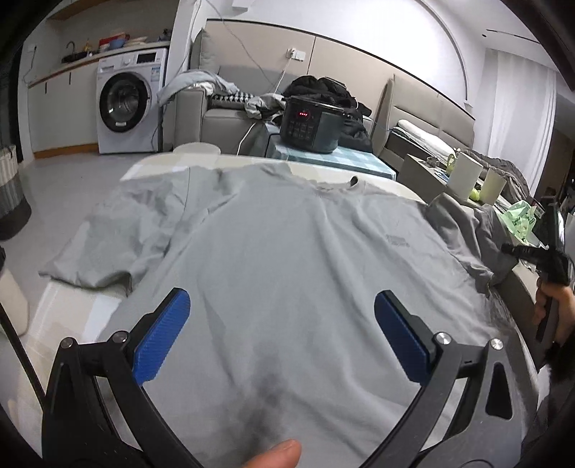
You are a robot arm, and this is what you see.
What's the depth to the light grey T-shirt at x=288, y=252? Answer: approx. 1.0 ft
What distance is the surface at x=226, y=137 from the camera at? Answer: approx. 5.3 ft
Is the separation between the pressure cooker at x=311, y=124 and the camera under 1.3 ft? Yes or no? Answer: no
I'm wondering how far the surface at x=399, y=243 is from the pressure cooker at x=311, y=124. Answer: approx. 2.8 ft
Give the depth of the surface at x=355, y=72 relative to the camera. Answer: approx. 6.8 ft
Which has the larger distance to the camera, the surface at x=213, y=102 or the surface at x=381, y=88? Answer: the surface at x=381, y=88
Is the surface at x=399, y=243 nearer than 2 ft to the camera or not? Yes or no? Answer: yes
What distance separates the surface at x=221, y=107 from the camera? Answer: approx. 5.2 ft
